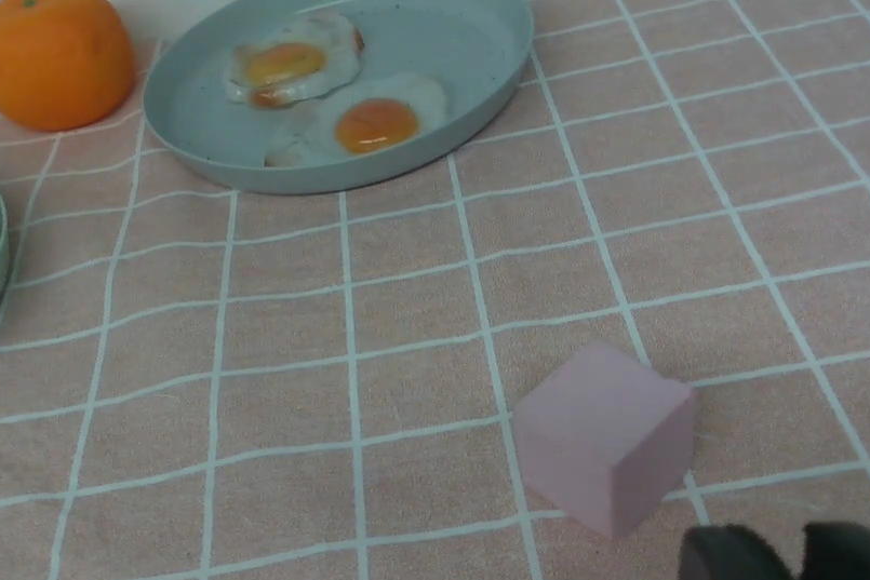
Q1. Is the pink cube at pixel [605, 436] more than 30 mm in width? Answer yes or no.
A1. Yes.

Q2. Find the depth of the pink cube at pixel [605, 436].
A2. About 25.2 cm.

